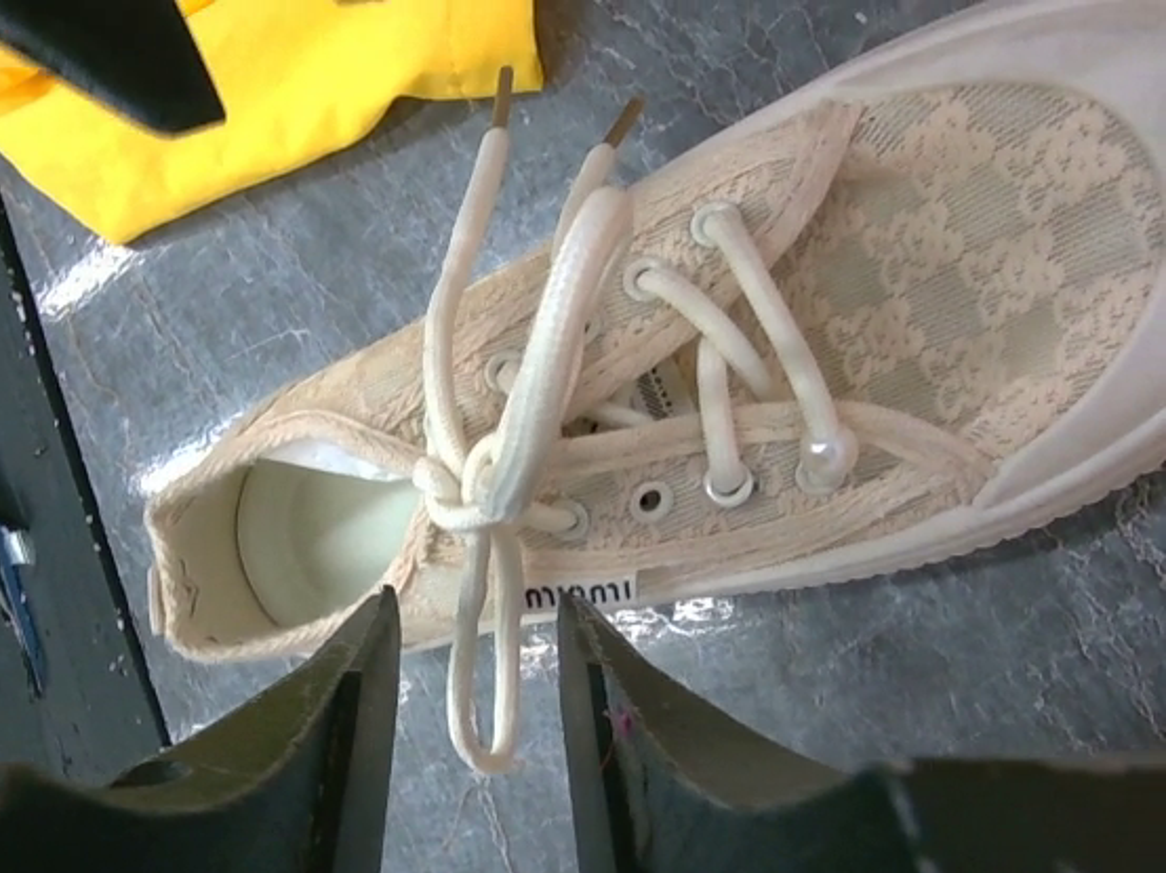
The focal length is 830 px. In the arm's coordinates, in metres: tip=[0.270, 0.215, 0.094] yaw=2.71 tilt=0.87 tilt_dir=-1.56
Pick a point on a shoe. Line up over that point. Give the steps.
Shoe: at (855, 346)
Spot straight below the gripper: (509, 606)
Gap right in the image: about 0.059 m
Gap up in the image: about 0.050 m
Image right, in the arm's axes = (cos(yaw), sin(yaw)) = (cos(2.71), sin(2.71)) = (-0.908, 0.418)
Image up, in the arm's axes = (-sin(yaw), cos(yaw)) = (-0.418, -0.908)
Move = gap right * image right + gap up * image up = 0.059 * (-0.908, 0.418) + 0.050 * (-0.418, -0.908) = (-0.074, -0.021) m
Goal = tip + move = (0.270, 0.215) + (-0.074, -0.021) = (0.196, 0.194) m
Distance to move = sqrt((-0.074)^2 + (-0.021)^2) = 0.077 m
Lined up before moving (within 0.02 m)? 0.077 >= 0.02, so no
